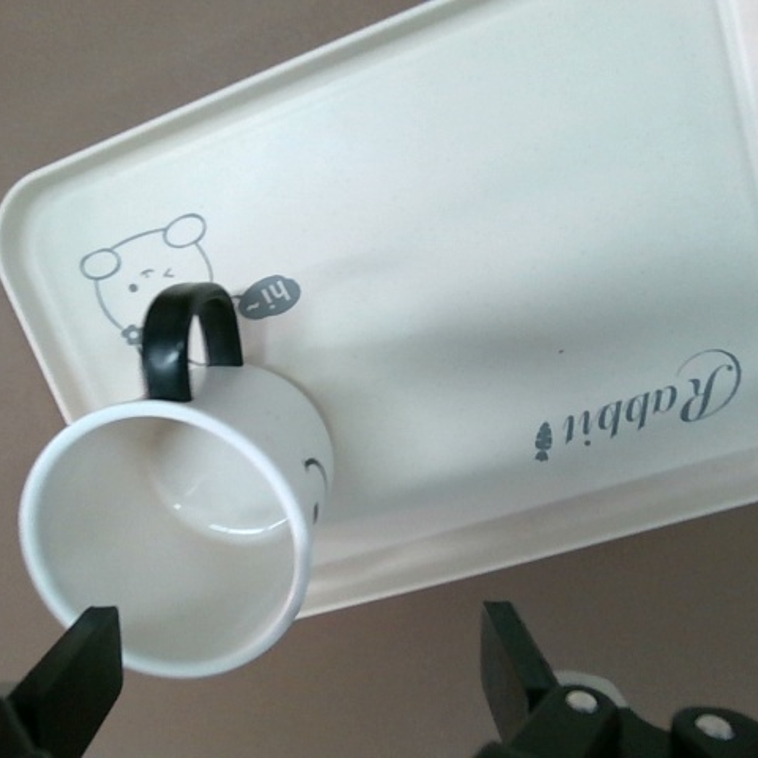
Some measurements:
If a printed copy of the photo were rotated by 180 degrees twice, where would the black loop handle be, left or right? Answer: left
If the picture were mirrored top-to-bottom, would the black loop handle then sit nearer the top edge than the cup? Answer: no
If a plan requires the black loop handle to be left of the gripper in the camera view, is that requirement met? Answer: yes
